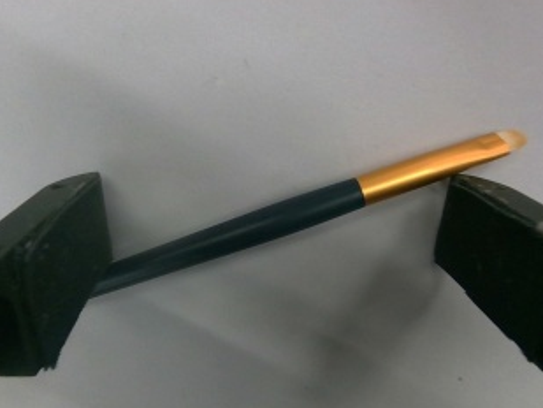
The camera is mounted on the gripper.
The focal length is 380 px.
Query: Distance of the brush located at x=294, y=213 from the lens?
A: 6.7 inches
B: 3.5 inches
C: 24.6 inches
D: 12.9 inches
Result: B
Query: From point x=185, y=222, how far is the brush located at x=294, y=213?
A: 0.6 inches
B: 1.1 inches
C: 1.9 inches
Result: B
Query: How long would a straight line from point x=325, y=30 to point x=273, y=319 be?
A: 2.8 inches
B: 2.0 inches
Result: A
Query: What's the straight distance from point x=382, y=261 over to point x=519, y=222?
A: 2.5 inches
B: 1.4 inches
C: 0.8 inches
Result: B
